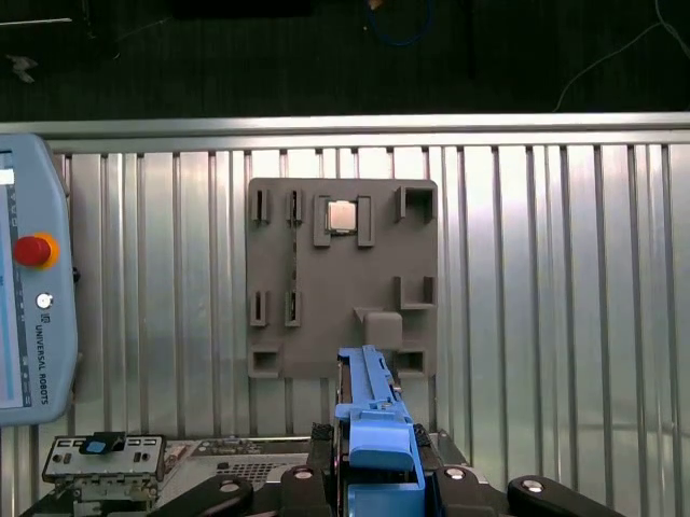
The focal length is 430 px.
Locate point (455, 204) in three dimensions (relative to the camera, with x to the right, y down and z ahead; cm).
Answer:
(12.4, -6.7, 48.0)

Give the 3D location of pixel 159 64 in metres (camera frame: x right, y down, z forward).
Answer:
(-0.569, -0.610, 1.291)

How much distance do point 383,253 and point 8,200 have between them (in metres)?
0.388

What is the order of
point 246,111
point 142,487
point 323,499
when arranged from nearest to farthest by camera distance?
point 323,499 < point 142,487 < point 246,111

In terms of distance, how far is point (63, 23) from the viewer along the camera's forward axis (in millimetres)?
1141

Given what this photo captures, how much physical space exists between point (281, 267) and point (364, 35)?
111.4 centimetres

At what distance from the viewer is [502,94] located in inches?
51.90

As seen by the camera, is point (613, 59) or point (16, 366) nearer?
point (16, 366)

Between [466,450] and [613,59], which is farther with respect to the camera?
[613,59]

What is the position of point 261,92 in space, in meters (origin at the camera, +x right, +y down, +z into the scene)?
(-0.256, -0.524, 1.298)

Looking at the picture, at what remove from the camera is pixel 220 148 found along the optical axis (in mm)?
473

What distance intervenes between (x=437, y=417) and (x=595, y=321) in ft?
0.690

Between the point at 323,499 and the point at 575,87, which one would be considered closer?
the point at 323,499

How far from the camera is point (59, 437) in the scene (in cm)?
34.3

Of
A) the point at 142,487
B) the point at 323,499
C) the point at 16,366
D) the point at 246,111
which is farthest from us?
the point at 246,111

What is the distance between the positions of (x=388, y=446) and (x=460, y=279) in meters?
0.380

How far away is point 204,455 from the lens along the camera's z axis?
16.38 inches

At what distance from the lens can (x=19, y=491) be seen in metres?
0.456

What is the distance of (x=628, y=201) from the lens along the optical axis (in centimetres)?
48.5

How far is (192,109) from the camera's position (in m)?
1.292

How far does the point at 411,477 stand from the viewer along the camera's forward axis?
0.393ft

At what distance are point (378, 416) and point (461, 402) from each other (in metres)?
0.375

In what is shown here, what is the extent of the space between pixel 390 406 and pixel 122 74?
58.14 inches
